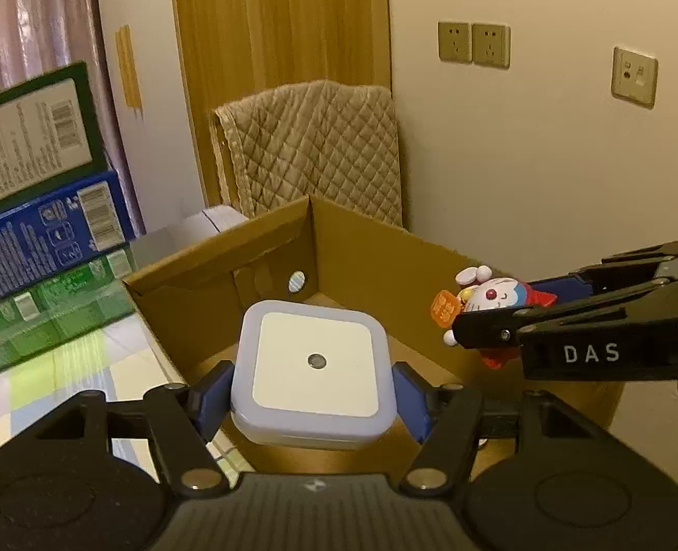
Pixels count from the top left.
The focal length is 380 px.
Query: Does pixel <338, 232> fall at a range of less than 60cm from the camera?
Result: yes
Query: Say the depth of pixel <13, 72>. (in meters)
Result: 0.776m
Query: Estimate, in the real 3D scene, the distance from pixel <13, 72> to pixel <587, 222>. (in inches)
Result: 64.6in
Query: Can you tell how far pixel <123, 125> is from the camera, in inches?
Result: 41.4in
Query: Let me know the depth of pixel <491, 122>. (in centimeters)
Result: 70.7cm
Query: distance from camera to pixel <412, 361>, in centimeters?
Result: 37.1cm
